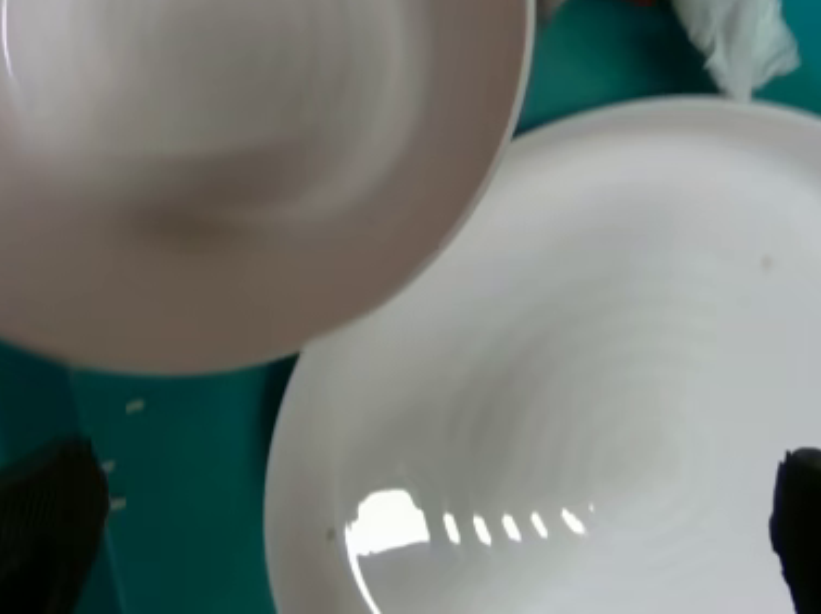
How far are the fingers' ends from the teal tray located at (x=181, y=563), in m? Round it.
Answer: 0.12 m
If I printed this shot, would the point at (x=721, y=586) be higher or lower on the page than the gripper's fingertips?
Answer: lower
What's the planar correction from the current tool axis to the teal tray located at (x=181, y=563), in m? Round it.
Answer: 0.06 m left, then 0.08 m down
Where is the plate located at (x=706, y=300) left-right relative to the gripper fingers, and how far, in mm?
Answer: 69 mm right
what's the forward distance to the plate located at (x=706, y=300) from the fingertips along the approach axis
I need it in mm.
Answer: 83 mm
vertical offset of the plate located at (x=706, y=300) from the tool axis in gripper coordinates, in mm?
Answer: 24 mm down
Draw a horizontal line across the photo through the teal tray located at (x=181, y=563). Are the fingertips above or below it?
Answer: above
